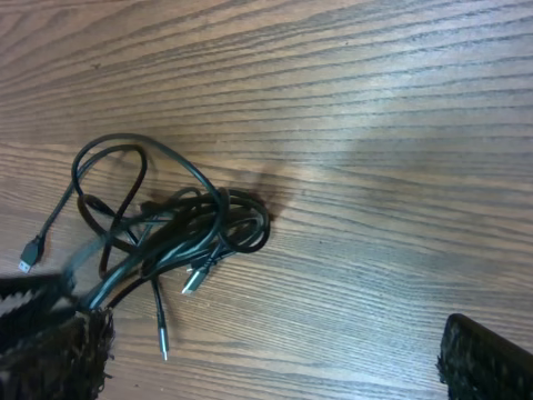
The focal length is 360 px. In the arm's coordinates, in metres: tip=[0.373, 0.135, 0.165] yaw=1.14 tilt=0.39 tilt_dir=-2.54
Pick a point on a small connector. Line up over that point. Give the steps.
Small connector: pixel (31, 256)
Spot straight below the gripper: (363, 194)
Gap right in the image ≈ -0.352 m
Gap up in the image ≈ -0.099 m
Image right, in the arm's axes = (cos(yaw), sin(yaw)) = (cos(1.14), sin(1.14)) = (0.418, 0.909)
Image up, in the arm's axes = (-sin(yaw), cos(yaw)) = (-0.909, 0.418)
Move = gap right · image right + gap up · image up = -0.352 · (0.418, 0.909) + (-0.099) · (-0.909, 0.418) = (-0.057, -0.361) m
Goal = tip + move = (0.373, 0.135) + (-0.057, -0.361) = (0.316, -0.226) m
Distance to move = √((-0.057)² + (-0.361)²) = 0.365 m
Already lined up (within 0.02 m)? 0.365 ≥ 0.02, so no
